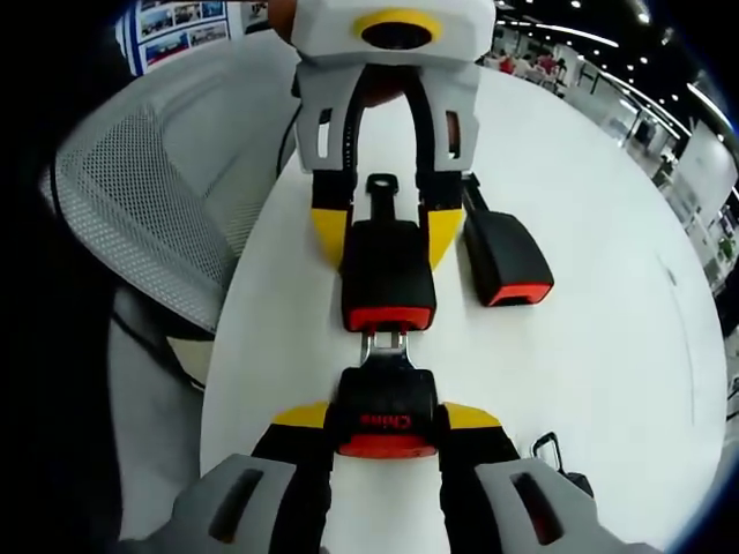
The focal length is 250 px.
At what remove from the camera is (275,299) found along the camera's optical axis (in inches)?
6.25

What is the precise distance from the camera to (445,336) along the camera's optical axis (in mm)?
149

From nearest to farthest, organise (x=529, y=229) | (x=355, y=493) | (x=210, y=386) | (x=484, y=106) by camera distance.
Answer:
1. (x=355, y=493)
2. (x=210, y=386)
3. (x=529, y=229)
4. (x=484, y=106)

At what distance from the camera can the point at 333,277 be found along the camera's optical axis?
0.168 meters

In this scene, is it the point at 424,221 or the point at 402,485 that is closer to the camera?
the point at 402,485

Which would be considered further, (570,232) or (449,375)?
(570,232)

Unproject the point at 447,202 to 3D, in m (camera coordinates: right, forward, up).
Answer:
(0.042, 0.138, 0.051)

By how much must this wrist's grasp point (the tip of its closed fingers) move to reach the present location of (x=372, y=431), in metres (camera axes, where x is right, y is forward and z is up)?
(-0.006, -0.031, -0.002)

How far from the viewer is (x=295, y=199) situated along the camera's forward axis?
0.210 meters

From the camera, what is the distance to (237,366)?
134 mm

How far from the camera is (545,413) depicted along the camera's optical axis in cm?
12.0

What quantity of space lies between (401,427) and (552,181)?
0.347 meters

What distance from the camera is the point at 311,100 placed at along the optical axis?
9.6 centimetres

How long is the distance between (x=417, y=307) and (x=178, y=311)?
16.3 centimetres

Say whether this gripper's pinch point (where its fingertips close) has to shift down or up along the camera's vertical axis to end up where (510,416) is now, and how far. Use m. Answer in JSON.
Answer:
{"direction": "down", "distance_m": 0.020}

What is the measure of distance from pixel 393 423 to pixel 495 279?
10.1 cm

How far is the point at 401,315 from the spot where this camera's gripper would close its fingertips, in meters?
0.047

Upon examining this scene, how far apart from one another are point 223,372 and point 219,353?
0.53 inches

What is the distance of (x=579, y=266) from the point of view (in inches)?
7.13

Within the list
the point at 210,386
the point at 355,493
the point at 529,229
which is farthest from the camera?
the point at 529,229

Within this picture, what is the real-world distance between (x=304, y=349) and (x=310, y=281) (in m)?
0.048

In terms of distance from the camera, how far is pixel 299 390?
0.426 feet

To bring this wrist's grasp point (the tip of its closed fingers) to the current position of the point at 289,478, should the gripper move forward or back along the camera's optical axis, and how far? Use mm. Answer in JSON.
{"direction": "back", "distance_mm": 78}

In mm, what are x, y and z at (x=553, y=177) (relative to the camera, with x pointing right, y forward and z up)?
(254, 260, 157)

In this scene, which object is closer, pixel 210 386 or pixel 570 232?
pixel 210 386

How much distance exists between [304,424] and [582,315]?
21.9cm

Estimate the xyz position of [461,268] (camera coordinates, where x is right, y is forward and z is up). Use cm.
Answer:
(6.2, 17.4, 1.3)
